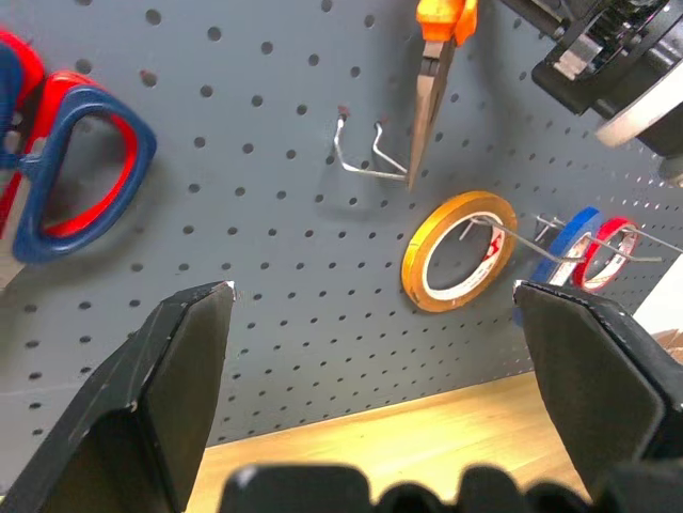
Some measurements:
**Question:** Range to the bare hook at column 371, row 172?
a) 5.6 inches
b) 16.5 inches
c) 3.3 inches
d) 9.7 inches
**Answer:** d) 9.7 inches

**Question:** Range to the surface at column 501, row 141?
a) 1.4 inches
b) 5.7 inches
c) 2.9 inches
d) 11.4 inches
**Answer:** d) 11.4 inches

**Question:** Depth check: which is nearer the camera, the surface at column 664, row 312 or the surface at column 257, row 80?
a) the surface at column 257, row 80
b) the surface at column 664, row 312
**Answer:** a) the surface at column 257, row 80

